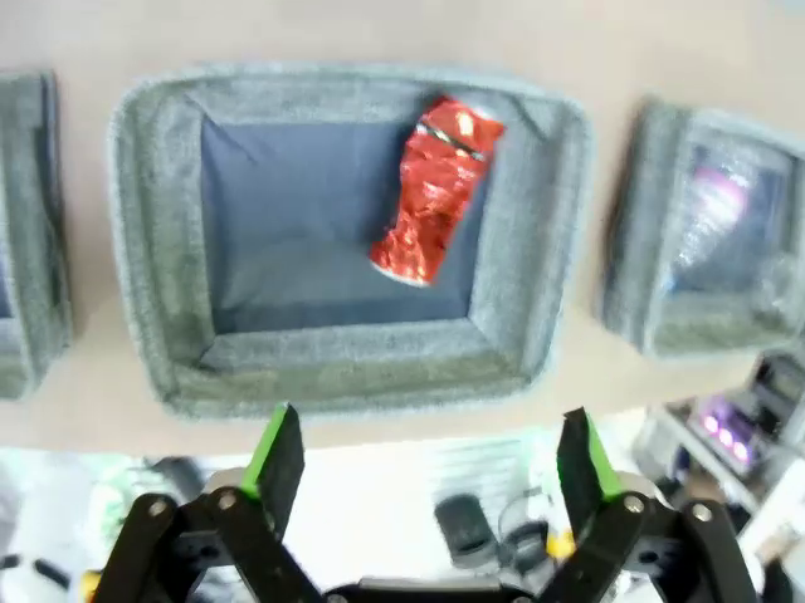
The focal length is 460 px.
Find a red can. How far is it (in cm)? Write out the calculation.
Pixel: (434, 189)
Edge pixels: (389, 274), (470, 108)
Apparent size = √((470 − 389)² + (274 − 108)²) = 185 px
Actual size ≈ 11.7 cm
Distance from the camera = focal length × actual size ÷ apparent size = 460 × 11.7 ÷ 185 = 29.1 cm
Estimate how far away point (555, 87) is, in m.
0.311
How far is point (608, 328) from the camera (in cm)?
39.2
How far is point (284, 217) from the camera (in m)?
0.309
